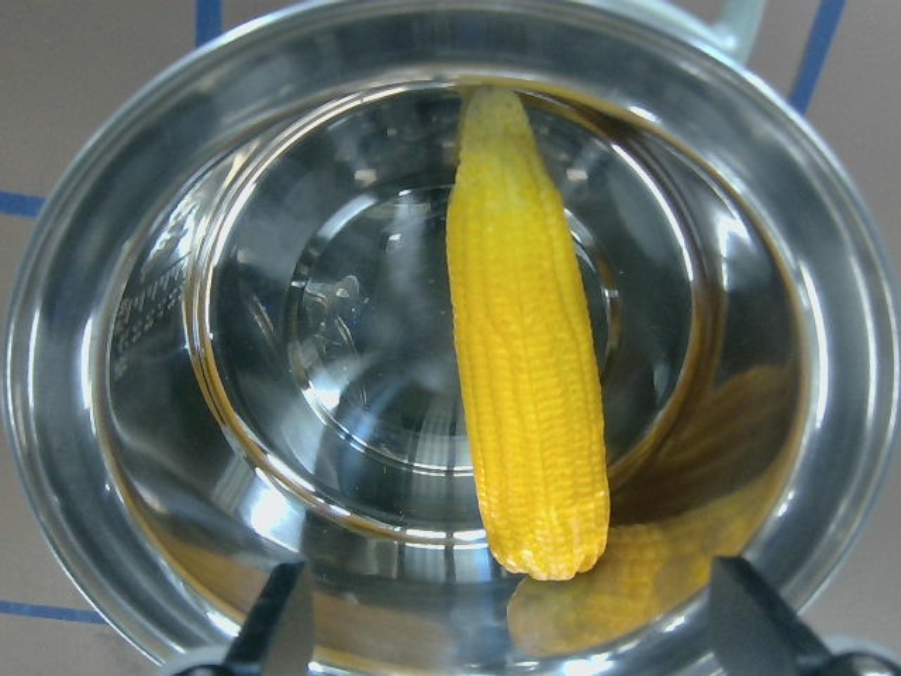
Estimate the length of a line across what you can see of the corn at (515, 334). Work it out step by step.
Physical span: about 4.7 cm
Endpoints: (454, 343), (588, 324)
Span in pixels = sqrt((588 - 454)^2 + (343 - 324)^2) = 135 px
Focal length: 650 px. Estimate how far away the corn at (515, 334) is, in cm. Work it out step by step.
Distance = focal length * physical span / span in pixels = 650 * 4.7 / 135 = 22.6 cm
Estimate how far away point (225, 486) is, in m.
0.247
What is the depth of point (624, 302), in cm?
26.1
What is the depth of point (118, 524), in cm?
19.5
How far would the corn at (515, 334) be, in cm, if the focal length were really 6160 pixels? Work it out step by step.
Distance = focal length * physical span / span in pixels = 6160 * 4.7 / 135 = 214.5 cm
